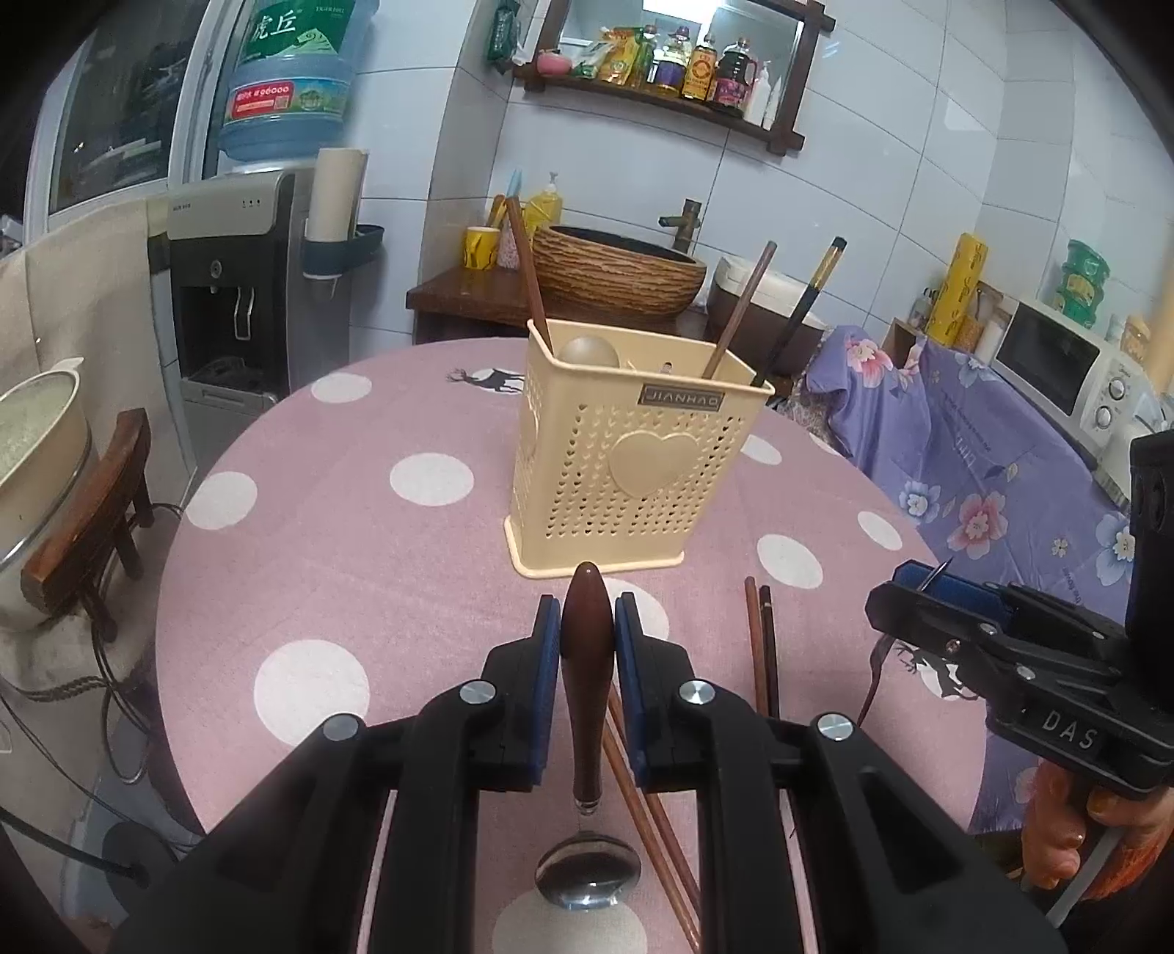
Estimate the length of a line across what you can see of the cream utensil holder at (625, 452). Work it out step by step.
Actual span ≈ 16.8 cm
Opposite edges: (625, 570), (653, 334)
Span in the image = sqrt((653 - 625)^2 + (570 - 334)^2) = 238 px
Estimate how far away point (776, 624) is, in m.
0.31
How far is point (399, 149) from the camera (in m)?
0.64
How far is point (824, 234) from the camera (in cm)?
101.4
